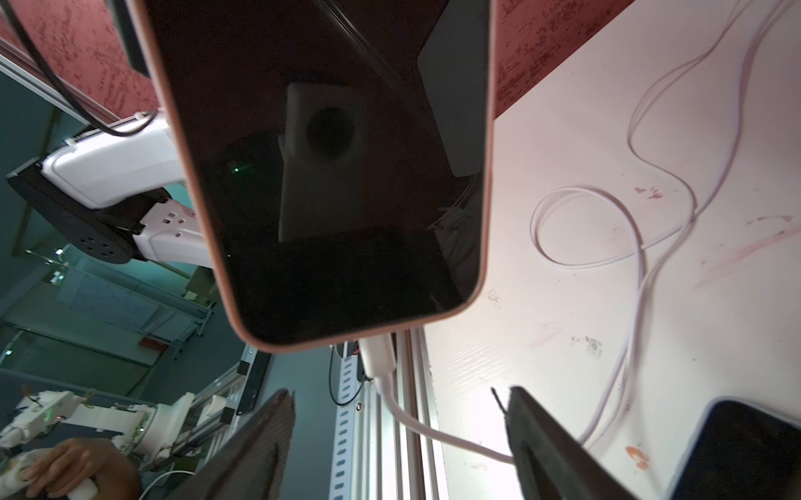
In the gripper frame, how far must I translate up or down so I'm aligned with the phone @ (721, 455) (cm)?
down: 8.5 centimeters
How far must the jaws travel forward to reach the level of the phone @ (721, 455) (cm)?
~3.2 centimeters
